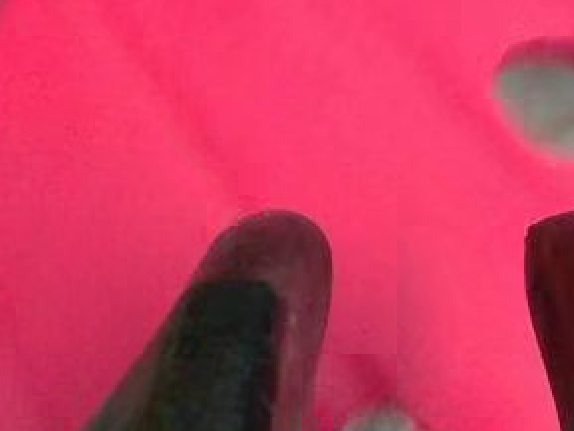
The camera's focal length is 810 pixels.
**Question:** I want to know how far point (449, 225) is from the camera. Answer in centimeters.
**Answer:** 15.5

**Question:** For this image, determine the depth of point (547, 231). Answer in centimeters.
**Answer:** 10.0

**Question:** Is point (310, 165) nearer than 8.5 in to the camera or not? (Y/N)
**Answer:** Y.

